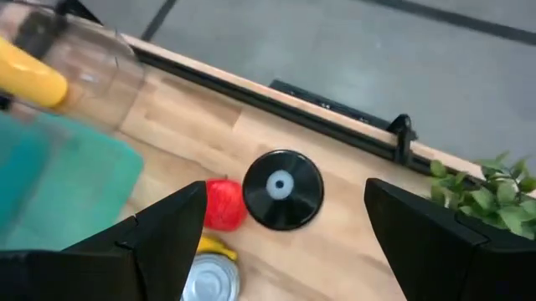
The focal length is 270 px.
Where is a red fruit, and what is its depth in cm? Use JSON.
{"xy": [226, 213], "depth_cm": 35.6}
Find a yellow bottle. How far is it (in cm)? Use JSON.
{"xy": [30, 79], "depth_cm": 45.2}
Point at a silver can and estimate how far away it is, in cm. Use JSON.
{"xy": [213, 283], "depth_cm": 37.4}
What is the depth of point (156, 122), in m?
0.489
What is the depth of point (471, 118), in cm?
125.9
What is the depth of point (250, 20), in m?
1.578
